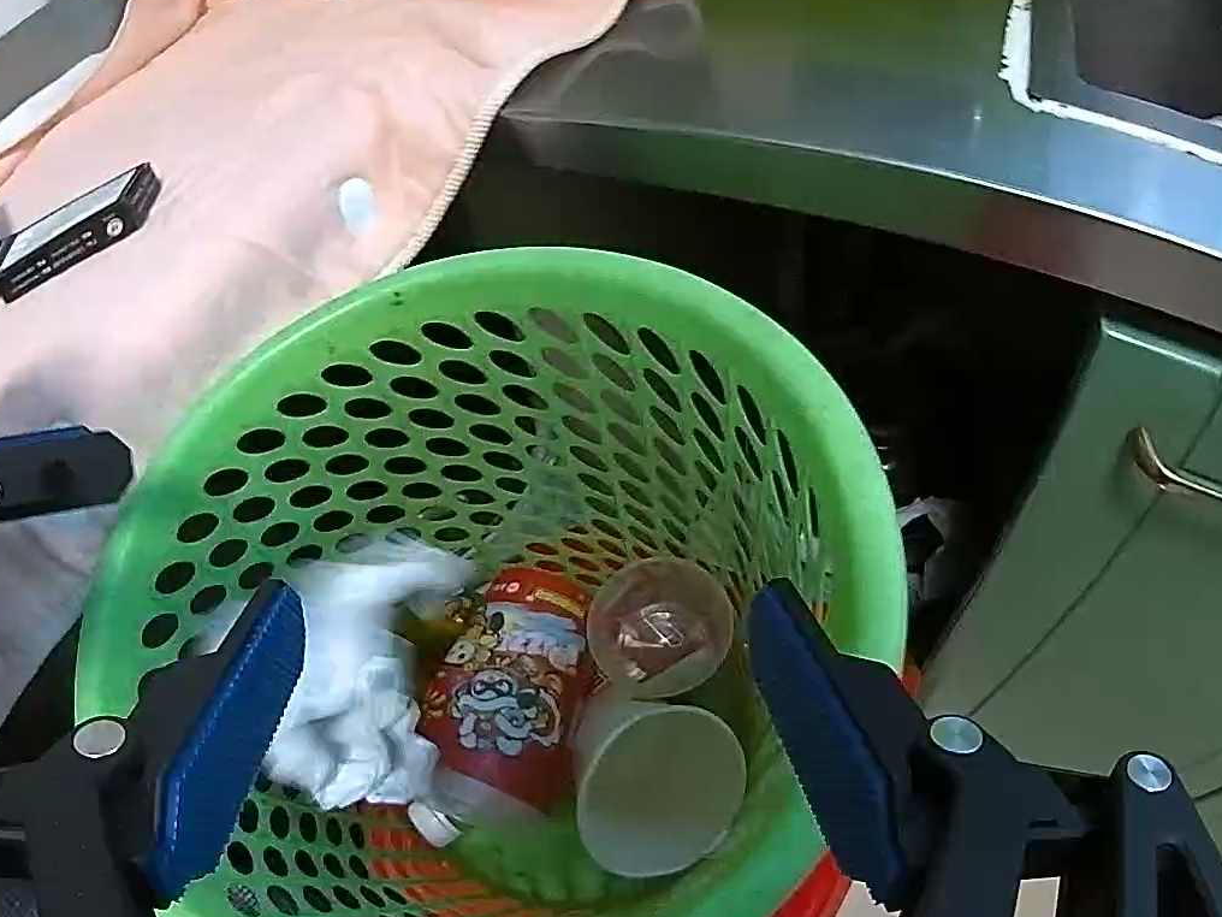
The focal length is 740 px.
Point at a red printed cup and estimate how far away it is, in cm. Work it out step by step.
Location: (511, 700)
Edge pixels: (431, 678), (575, 709)
Size in the image = √((575 - 431)² + (709 - 678)²) = 147 px
Actual size ≈ 6.2 cm
Depth = focal length × actual size / size in the image = 740 × 6.2 / 147 = 31.2 cm
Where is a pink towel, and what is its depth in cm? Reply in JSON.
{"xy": [283, 123], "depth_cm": 35.7}
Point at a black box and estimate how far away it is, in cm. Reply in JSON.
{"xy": [78, 237], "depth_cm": 33.0}
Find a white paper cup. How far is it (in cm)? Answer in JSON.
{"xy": [662, 791], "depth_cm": 25.8}
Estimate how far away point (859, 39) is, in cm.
28.3
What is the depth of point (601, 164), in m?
0.304
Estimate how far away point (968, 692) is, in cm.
44.2
